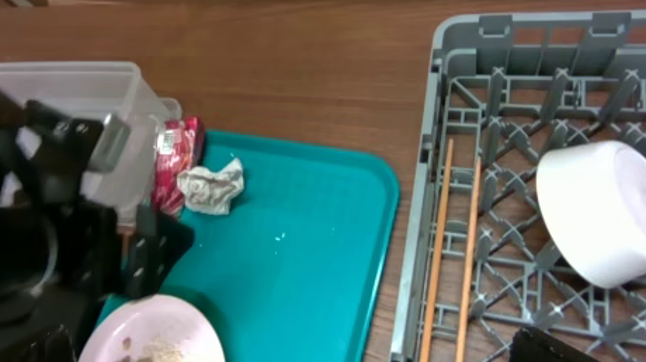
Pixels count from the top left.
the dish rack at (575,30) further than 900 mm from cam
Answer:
no
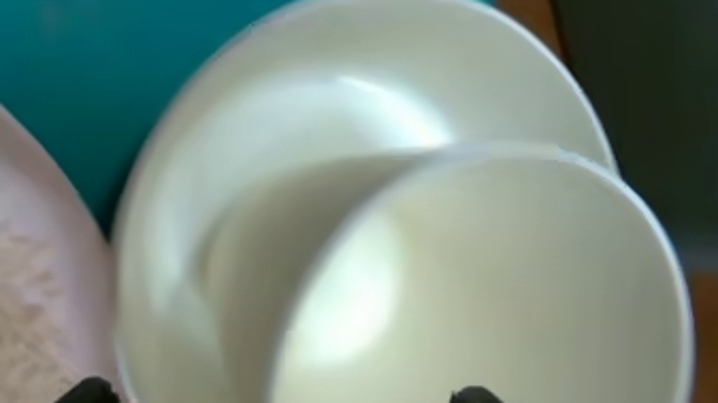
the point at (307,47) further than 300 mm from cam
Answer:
no
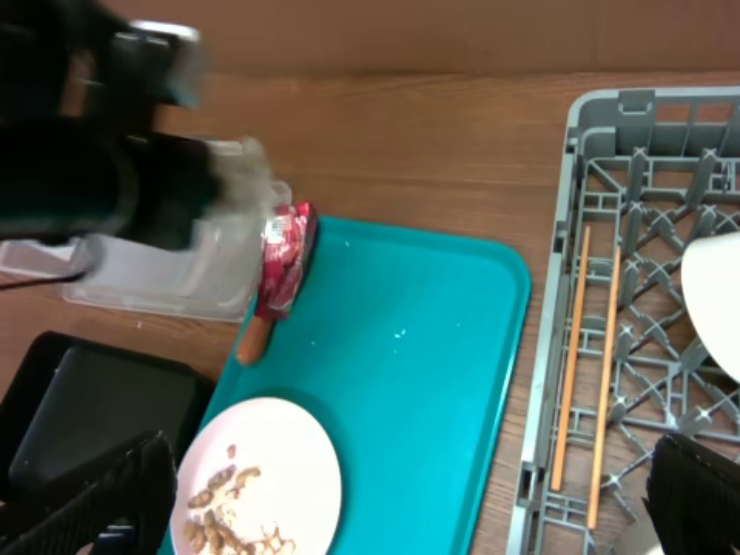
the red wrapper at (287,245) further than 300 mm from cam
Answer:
yes
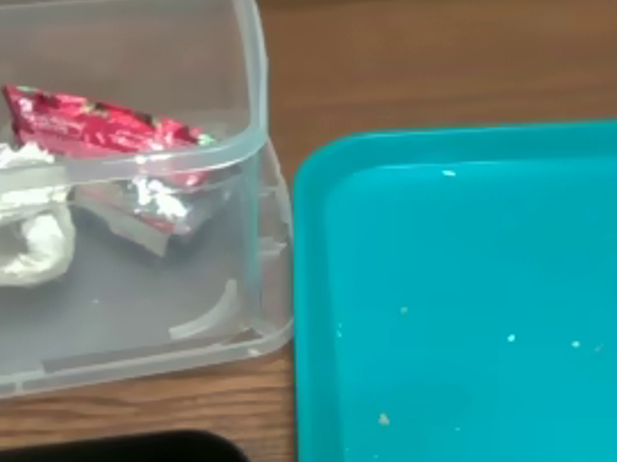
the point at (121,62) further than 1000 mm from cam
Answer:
no
